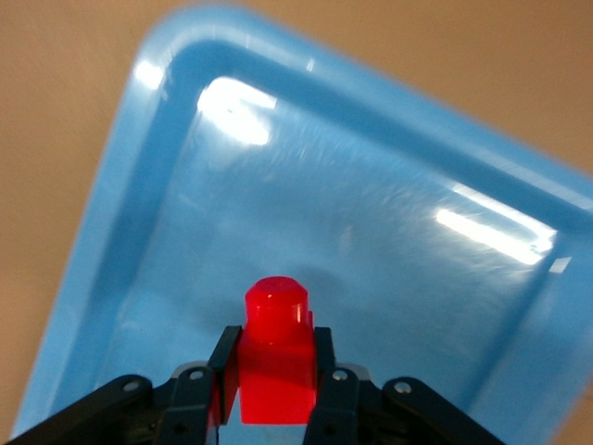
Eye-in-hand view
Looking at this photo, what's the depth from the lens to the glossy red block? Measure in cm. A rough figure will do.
13 centimeters
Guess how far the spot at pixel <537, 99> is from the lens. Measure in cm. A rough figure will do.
18 centimeters
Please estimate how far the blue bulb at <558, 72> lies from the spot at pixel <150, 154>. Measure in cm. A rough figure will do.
blue bulb not visible
